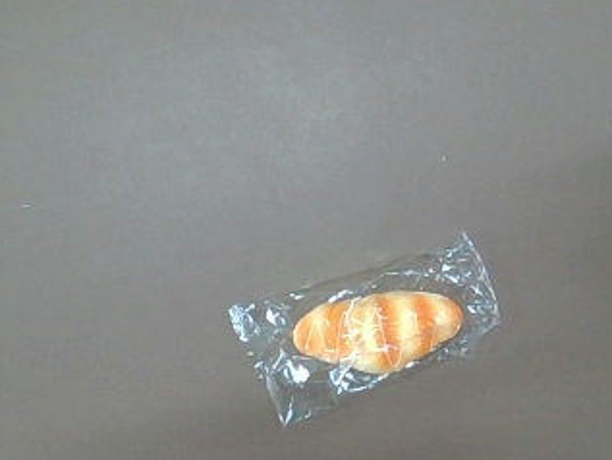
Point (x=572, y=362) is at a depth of 0.598 m.
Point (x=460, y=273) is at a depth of 0.593 m.
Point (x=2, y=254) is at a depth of 0.593 m.
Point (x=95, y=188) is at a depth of 0.593 m.
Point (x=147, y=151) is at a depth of 0.592 m.
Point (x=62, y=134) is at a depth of 0.591 m.
